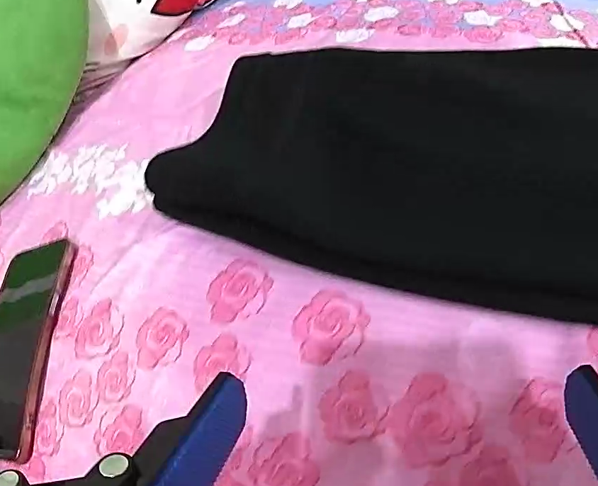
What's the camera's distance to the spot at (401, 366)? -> ~7.3 inches.
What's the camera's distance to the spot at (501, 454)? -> ~5.8 inches.
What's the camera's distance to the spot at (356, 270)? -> ~8.6 inches.
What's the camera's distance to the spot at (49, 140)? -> ~16.4 inches.
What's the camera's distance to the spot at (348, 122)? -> ~10.3 inches.
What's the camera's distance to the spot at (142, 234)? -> ~11.4 inches.
